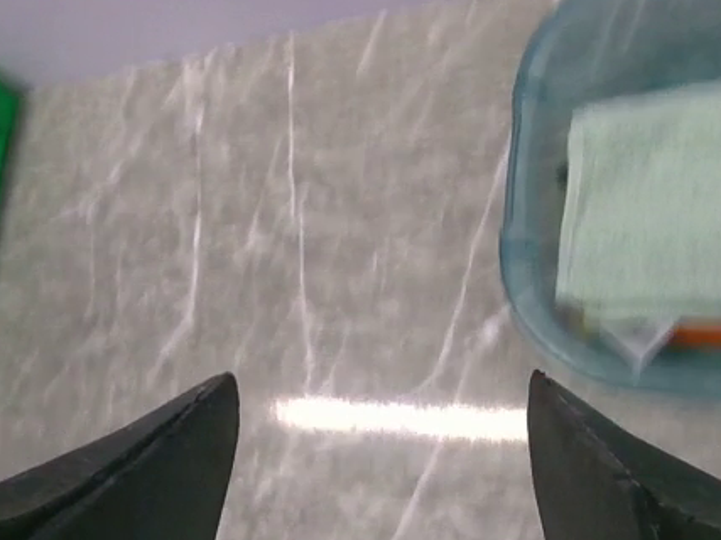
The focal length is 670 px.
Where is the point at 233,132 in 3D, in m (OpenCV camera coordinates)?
(-0.112, -0.121, 0.605)

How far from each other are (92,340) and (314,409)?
250mm

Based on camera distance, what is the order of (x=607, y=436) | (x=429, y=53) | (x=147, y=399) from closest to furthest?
(x=607, y=436) < (x=429, y=53) < (x=147, y=399)

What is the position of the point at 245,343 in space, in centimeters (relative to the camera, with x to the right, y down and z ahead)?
(-9.1, 5.9, 53.3)

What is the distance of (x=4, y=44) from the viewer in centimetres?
70.2

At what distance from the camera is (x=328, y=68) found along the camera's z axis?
0.574 meters

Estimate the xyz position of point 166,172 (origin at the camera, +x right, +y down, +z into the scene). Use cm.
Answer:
(-17.9, -8.9, 63.2)

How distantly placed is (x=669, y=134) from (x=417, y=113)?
206mm

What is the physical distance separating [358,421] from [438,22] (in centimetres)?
31.6

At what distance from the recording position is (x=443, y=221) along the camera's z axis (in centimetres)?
48.1

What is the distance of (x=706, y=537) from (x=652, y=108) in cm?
35.4

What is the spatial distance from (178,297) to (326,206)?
157 millimetres

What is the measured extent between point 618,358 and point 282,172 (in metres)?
0.335

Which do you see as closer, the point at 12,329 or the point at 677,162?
the point at 677,162

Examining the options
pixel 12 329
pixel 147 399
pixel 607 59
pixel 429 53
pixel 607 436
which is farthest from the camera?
pixel 12 329

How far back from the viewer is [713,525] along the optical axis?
0.063 m

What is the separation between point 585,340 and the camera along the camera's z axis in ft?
1.094

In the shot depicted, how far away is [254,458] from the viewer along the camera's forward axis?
19.68 inches

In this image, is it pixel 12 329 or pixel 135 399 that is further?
pixel 12 329

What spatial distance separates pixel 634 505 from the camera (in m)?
0.075

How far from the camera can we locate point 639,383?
31.4cm

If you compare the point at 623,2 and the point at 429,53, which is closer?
the point at 623,2

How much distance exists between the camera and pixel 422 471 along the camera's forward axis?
434 millimetres
